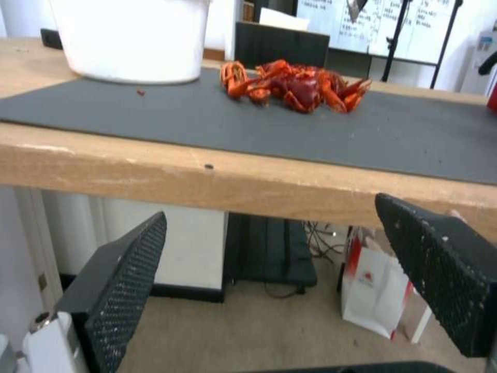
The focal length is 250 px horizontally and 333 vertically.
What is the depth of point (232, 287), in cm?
117.4
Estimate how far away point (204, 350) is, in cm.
95.7
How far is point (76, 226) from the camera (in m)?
0.923
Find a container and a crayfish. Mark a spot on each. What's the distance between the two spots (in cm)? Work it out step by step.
Container: pixel (145, 42), depth ≈ 30.6 cm
Crayfish: pixel (303, 86), depth ≈ 30.3 cm
Gap in the image plane ≈ 19.6 cm
Depth gap = 30.6 - 30.3 = 0.3 cm
Total distance = √(gap in the image plane² + depth gap²) = √(19.6² + 0.3²) = 19.6 cm
